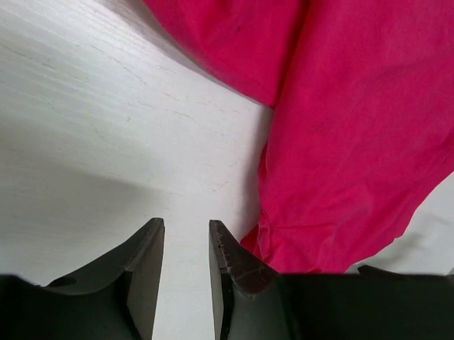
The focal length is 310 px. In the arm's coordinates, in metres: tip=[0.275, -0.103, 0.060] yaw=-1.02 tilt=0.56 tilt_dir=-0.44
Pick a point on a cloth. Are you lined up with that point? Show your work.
Cloth: at (355, 74)
Going straight down, the gripper lands at: (149, 178)
Gap right in the picture ≈ 0.139 m
Gap up in the picture ≈ 0.049 m
Picture right, in the arm's axes = (cos(yaw), sin(yaw)) = (cos(-1.02), sin(-1.02)) = (0.523, -0.852)
Picture up, in the arm's axes = (-sin(yaw), cos(yaw)) = (0.852, 0.523)
Move = gap right × picture right + gap up × picture up = 0.139 × (0.523, -0.852) + 0.049 × (0.852, 0.523) = (0.114, -0.093) m
Target = tip + move = (0.275, -0.103) + (0.114, -0.093) = (0.389, -0.196) m
Distance to move = √(0.114² + (-0.093)²) = 0.147 m
Lined up (within 0.02 m)? 0.147 ≥ 0.02, so no
